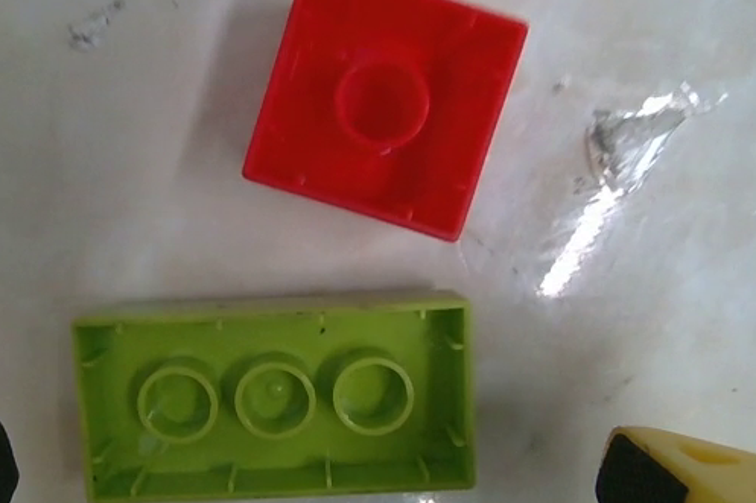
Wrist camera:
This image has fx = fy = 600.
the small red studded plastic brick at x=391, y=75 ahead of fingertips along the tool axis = 0.6in
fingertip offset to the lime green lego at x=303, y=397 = Left 0.0in; up 0.1in; forward 0.4in
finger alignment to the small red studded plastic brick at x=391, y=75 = Right 0.5in; up 2.2in
